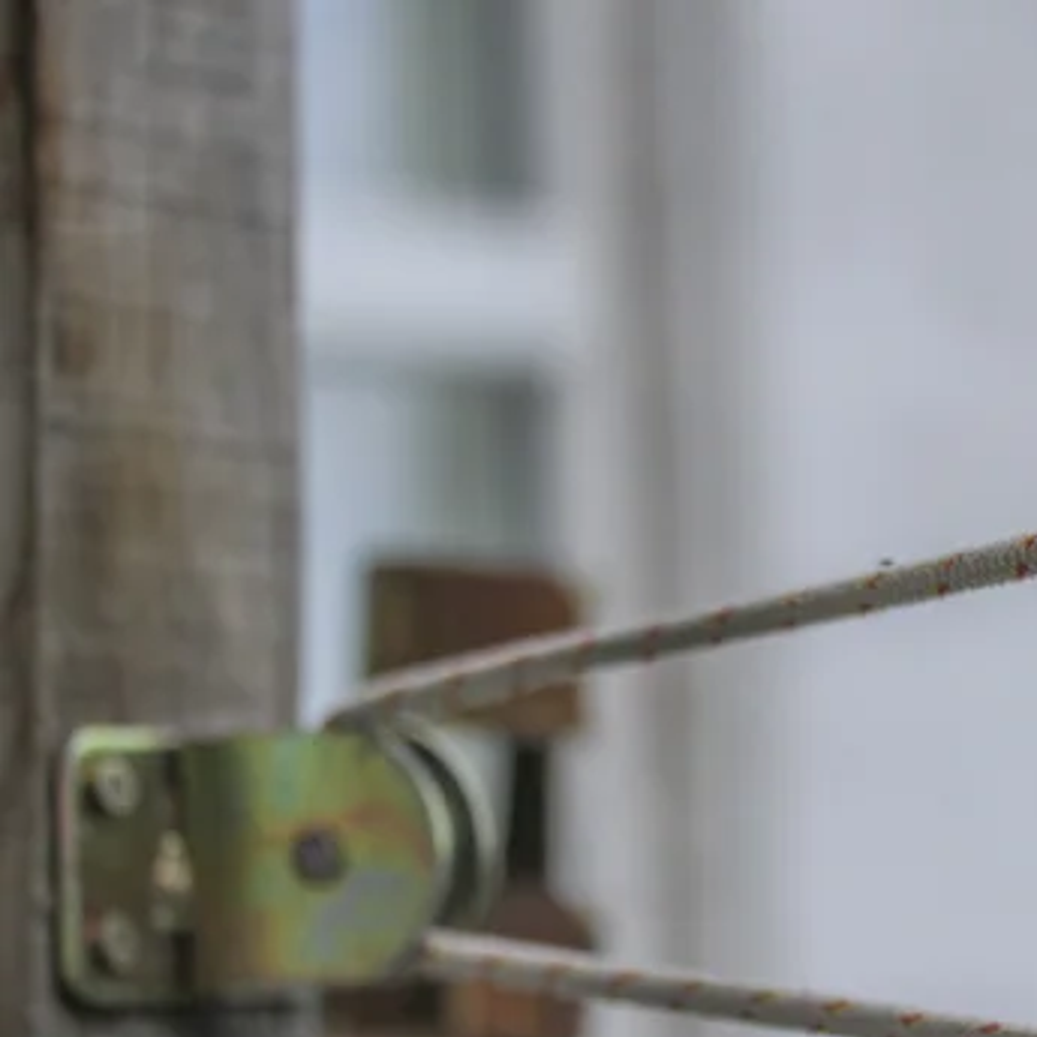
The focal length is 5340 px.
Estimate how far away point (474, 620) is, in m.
1.167
